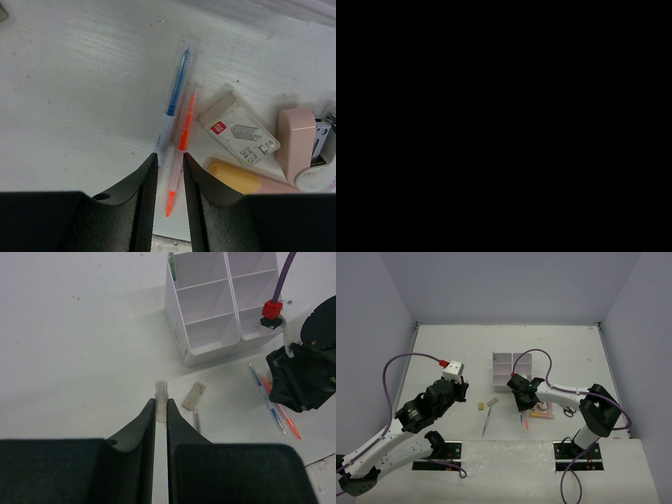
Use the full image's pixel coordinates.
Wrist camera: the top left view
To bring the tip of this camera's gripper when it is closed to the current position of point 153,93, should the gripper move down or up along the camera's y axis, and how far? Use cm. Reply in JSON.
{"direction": "up", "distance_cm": 4.3}

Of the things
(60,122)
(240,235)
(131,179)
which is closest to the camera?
(240,235)

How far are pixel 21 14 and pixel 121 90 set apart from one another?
0.233 feet

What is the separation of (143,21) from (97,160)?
0.392ft

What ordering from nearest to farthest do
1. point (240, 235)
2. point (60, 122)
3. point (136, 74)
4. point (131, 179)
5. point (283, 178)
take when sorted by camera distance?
point (240, 235)
point (131, 179)
point (136, 74)
point (60, 122)
point (283, 178)

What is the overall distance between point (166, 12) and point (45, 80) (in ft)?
0.31

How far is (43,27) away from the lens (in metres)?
0.12

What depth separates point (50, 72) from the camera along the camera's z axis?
0.454 feet

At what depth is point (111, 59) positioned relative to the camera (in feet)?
0.43

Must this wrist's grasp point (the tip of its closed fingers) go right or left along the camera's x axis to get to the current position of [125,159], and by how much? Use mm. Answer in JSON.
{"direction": "left", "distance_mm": 39}

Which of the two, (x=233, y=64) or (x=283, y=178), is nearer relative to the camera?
(x=233, y=64)

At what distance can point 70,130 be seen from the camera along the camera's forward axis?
164 mm

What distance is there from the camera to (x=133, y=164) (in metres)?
0.18

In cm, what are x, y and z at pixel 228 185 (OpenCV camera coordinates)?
(4.5, 4.5, 16.6)

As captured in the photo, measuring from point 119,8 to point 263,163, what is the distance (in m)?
0.16

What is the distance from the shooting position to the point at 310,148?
0.14 meters

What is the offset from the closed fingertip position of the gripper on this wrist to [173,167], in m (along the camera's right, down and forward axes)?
(0.003, 0.014, 0.025)

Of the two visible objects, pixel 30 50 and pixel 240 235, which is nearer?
pixel 240 235

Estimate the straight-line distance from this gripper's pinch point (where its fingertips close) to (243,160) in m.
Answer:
0.06

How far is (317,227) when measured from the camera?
0.03 m

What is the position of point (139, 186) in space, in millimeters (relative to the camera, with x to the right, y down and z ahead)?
(-14, 24, 86)

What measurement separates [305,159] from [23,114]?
0.21 meters

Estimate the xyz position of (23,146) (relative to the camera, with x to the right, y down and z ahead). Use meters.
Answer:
(-0.128, 0.015, 0.175)

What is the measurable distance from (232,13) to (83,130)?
0.13 m

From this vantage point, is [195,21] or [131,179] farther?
[195,21]

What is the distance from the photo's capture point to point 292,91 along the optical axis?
0.458 feet

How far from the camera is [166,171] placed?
0.18 m
